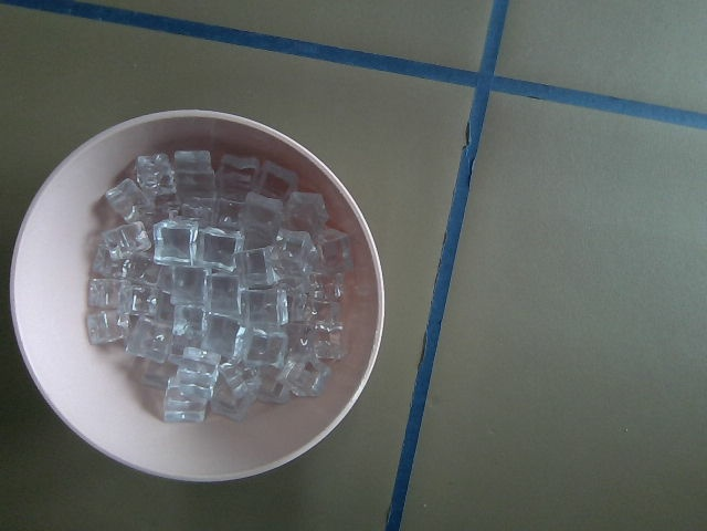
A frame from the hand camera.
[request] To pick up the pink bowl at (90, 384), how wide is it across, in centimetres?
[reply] It measures about 20.1 cm.
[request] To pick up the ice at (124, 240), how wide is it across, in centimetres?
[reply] It measures about 1.9 cm.
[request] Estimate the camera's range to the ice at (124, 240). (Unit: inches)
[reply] It's roughly 12.4 in from the lens.
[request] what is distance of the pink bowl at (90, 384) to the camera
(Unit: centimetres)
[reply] Close to 30.9 cm.
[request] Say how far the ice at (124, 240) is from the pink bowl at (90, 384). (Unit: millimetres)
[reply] I get 89 mm.
